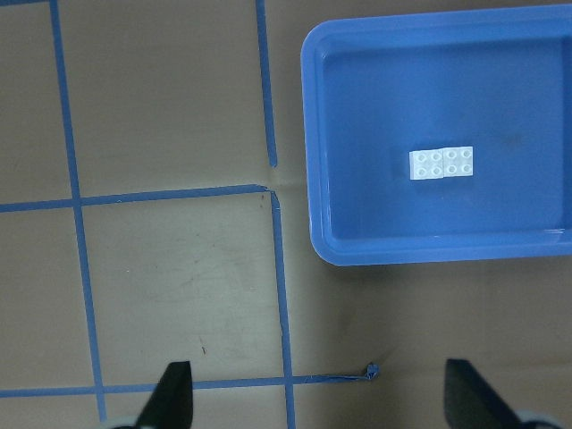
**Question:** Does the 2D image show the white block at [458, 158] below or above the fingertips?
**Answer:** Above

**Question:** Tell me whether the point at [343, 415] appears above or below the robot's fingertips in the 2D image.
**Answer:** Below

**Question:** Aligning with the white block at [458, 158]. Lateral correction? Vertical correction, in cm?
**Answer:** right 17.2, then up 8.7

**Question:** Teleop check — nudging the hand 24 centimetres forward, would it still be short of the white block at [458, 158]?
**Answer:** Yes

